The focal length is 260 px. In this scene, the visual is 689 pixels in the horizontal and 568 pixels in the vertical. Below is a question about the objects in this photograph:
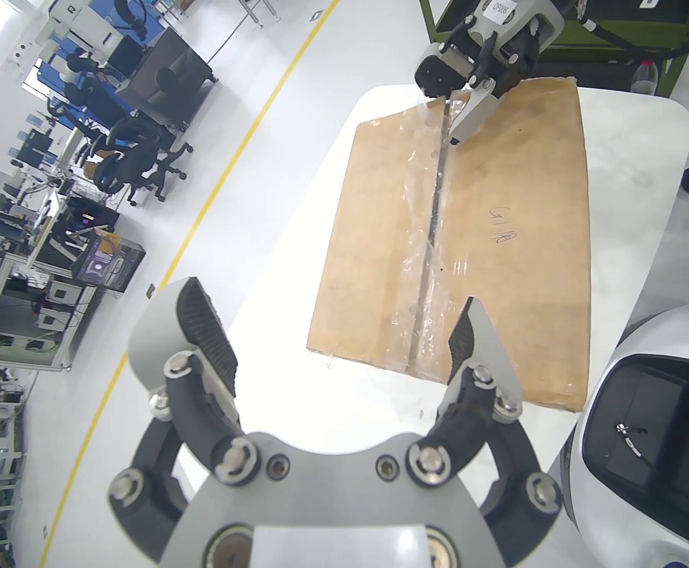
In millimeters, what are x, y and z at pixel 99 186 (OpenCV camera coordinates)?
(-2588, -1099, 2670)

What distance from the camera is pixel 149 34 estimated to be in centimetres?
272.4

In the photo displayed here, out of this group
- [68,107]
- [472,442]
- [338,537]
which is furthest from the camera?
[68,107]

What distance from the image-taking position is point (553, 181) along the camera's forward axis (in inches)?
8.36

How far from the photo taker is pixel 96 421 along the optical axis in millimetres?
2012

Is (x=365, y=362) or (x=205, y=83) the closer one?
(x=365, y=362)

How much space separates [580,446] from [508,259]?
57.1cm

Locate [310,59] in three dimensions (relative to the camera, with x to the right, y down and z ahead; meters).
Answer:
(-0.196, -1.855, 2.010)

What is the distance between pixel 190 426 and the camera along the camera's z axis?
67mm

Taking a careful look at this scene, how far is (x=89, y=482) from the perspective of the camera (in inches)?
71.22

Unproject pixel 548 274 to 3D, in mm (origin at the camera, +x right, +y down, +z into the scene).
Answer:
(169, -10, 197)

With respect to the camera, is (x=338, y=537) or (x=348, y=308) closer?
(x=338, y=537)

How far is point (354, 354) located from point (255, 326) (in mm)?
364

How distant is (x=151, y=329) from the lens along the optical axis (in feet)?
0.285

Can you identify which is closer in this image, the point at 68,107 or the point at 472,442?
the point at 472,442

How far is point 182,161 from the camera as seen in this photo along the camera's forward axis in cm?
265.7

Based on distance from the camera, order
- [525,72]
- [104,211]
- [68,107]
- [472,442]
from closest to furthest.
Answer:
[472,442] → [525,72] → [68,107] → [104,211]

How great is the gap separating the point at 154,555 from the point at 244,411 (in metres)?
0.519

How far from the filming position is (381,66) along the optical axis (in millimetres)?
1581

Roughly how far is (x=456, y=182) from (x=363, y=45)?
86.41 inches

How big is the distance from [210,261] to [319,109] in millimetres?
1337

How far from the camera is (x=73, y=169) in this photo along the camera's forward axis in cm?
367.7

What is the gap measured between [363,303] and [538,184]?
192 millimetres
